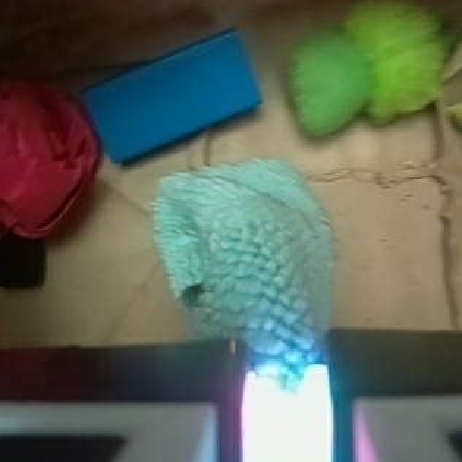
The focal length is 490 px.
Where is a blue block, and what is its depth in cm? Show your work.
Location: (201, 85)
Edge pixels: (95, 129), (248, 65)
Apparent size = √((248 - 95)² + (129 - 65)²) = 166 px
Physical size ≈ 6.3 cm
Distance from the camera = focal length × physical size / apparent size = 490 × 6.3 / 166 = 18.6 cm
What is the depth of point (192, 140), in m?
0.20
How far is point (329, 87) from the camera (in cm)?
18.1
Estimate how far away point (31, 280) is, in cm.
19.7
